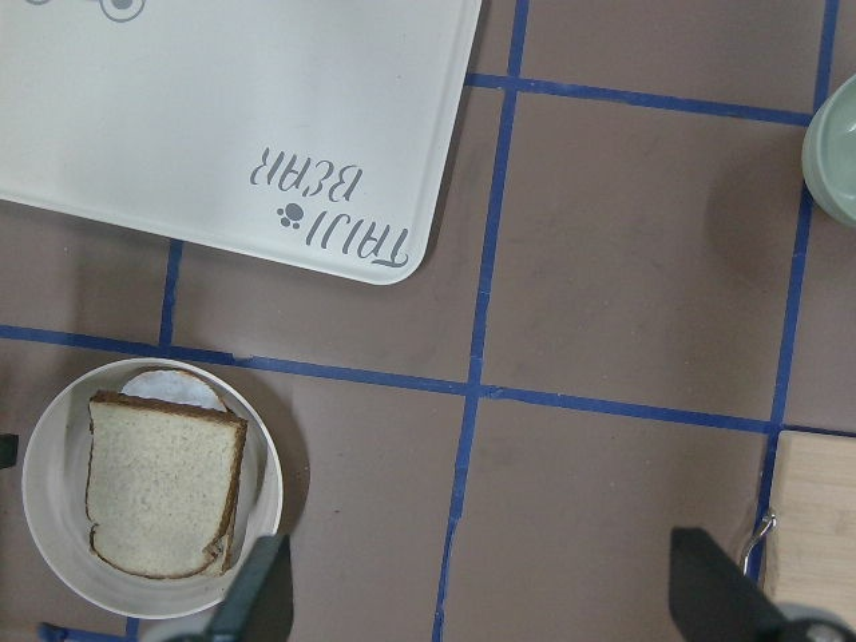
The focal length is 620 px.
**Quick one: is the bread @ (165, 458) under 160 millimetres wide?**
Yep.

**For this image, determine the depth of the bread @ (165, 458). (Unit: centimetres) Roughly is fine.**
That's 45 centimetres.

